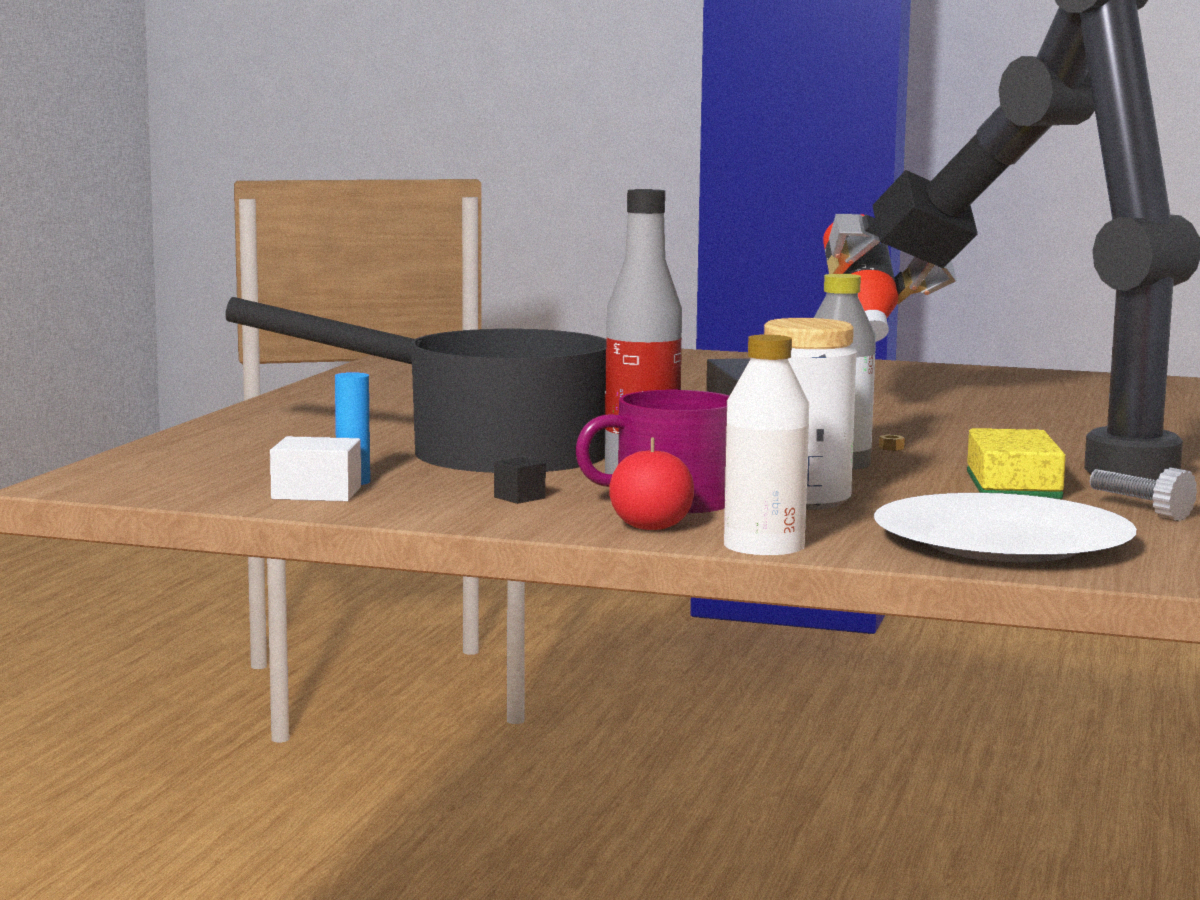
What distance is the nut at 891,442 from the camera at (metres)? 1.70
What distance is the spot at 1075,106 from the camera at (metres)? 1.65
What distance is the cylinder at 354,414 from the camera at (metres)? 1.54
What distance is the plate at 1005,526 from the camera at (metres)? 1.42
